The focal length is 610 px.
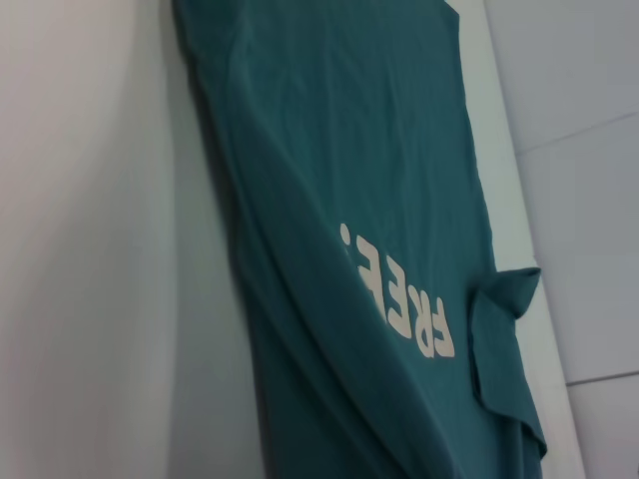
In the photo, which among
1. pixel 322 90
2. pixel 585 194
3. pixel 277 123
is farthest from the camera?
pixel 585 194

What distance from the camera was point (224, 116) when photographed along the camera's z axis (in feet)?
0.88

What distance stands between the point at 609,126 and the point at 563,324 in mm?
311

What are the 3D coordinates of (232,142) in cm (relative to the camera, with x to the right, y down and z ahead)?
(-3.6, -4.5, 26.9)

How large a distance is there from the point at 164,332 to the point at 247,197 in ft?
0.25

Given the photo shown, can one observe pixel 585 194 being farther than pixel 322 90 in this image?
Yes

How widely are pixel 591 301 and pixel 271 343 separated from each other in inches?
29.55

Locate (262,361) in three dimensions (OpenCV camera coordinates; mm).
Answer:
(-22, 51, 259)

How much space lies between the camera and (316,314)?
10.00 inches

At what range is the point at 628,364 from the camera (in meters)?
0.83

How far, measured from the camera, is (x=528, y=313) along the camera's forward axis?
77.7 centimetres

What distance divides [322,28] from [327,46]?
0.01m

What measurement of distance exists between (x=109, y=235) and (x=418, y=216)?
0.32 meters

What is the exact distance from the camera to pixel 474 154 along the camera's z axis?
0.71 m

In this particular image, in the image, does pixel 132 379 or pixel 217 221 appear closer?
pixel 132 379

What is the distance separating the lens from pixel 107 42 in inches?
9.08

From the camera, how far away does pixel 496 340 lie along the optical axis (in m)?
0.55

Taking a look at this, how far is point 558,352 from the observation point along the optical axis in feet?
2.90

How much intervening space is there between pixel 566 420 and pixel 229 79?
2.351 feet

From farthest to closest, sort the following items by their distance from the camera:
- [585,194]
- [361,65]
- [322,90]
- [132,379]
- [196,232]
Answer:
[585,194]
[361,65]
[322,90]
[196,232]
[132,379]

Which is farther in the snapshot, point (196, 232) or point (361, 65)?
point (361, 65)

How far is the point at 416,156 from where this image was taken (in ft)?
1.72

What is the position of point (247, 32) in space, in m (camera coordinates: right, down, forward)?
(-0.034, -0.108, 0.314)
